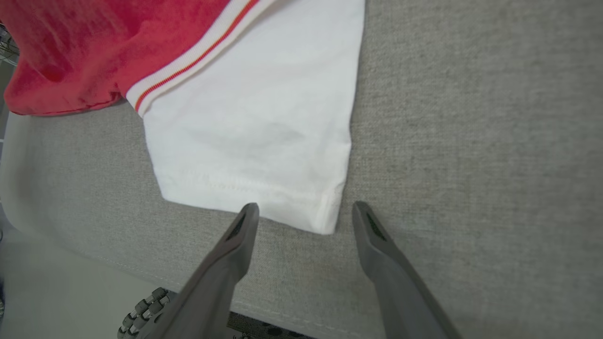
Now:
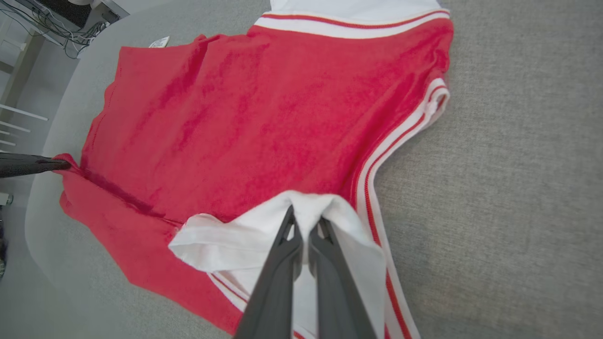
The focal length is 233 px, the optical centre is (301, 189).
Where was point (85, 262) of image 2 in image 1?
[66, 146]
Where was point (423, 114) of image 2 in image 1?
out of view
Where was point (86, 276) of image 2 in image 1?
[69, 159]
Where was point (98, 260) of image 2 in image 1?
[81, 128]
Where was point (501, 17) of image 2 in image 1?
out of view
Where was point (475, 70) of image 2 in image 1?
out of view
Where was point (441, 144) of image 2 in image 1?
out of view
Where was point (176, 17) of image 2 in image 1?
out of view
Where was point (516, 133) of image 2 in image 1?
out of view
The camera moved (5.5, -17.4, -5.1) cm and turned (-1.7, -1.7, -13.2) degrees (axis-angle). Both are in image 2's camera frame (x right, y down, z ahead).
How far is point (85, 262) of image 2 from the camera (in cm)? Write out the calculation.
Same point in image 1: (66, 146)
Lens distortion: too large to triangulate
Depth ≈ 25.6 cm
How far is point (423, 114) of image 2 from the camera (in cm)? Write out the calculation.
Same point in image 1: out of view, so can't triangulate
Depth ≈ 13.0 cm
